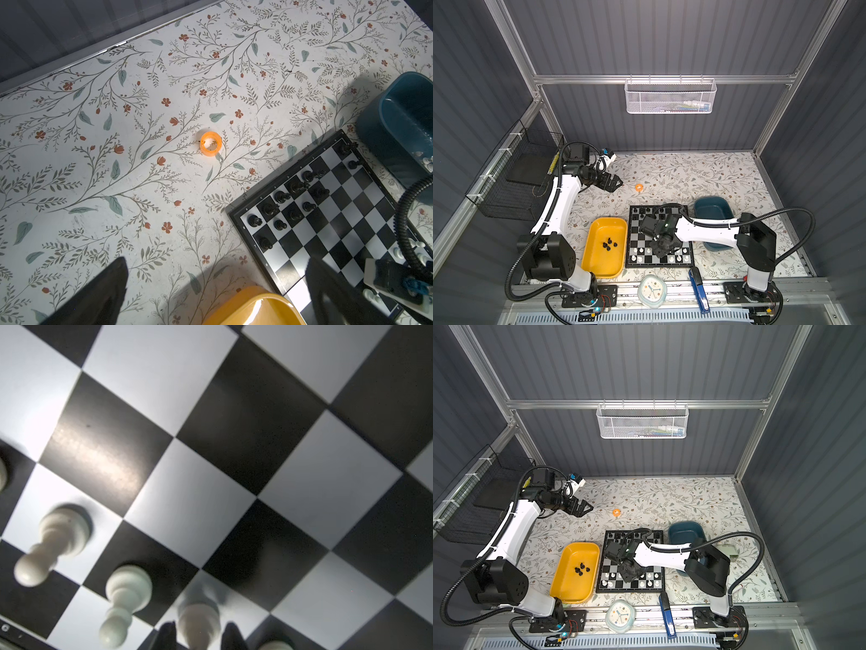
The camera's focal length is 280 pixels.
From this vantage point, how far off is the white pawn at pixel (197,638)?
I'd estimate 0.095 m.
